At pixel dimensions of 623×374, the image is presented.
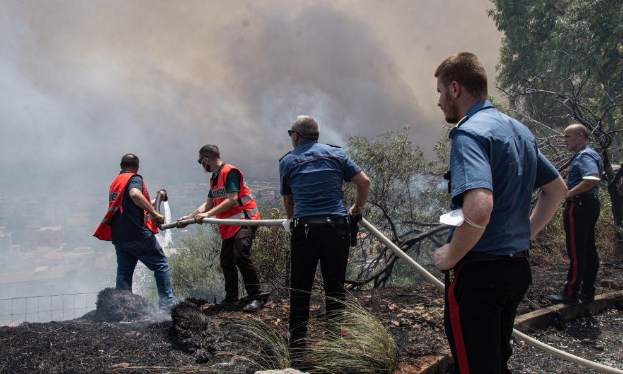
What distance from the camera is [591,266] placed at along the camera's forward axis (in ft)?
14.5

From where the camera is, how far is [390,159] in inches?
390

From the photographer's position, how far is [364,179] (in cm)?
340

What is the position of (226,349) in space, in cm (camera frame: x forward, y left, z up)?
(316, 60, -115)

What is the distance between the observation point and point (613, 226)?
7301mm

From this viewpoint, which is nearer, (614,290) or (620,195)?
(614,290)

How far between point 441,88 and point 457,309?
36.8 inches

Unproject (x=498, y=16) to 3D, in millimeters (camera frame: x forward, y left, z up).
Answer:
(25000, -10515, 9575)

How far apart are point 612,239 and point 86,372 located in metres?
7.65

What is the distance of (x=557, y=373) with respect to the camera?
10.3 ft

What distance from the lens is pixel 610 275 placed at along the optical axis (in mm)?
5613

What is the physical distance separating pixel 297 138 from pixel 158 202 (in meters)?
2.53

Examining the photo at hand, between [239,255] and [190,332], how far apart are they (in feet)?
4.28

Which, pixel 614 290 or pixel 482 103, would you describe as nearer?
pixel 482 103

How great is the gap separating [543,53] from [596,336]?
21.3 m

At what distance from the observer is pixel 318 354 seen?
2.73 metres

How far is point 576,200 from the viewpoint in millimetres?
4555

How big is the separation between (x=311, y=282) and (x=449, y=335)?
1.44 meters

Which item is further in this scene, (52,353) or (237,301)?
(237,301)

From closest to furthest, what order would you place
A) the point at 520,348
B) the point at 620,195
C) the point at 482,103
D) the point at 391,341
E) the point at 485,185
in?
1. the point at 485,185
2. the point at 482,103
3. the point at 391,341
4. the point at 520,348
5. the point at 620,195

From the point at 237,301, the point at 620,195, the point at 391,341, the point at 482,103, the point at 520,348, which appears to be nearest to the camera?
the point at 482,103

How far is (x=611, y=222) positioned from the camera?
7.49 metres

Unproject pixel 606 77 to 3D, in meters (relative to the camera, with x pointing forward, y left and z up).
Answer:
(19.11, -12.70, 4.72)
